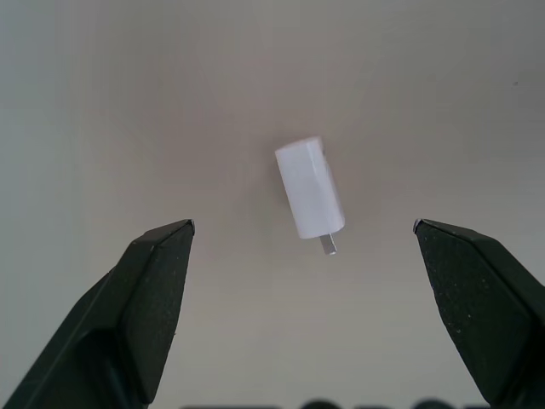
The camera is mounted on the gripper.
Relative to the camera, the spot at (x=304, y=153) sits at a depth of 0.146 metres.
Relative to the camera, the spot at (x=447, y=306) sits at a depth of 0.084 metres.
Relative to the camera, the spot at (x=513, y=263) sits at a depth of 0.068 metres.
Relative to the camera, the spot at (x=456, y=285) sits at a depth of 0.080 metres.
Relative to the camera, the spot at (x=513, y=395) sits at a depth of 0.063 metres.
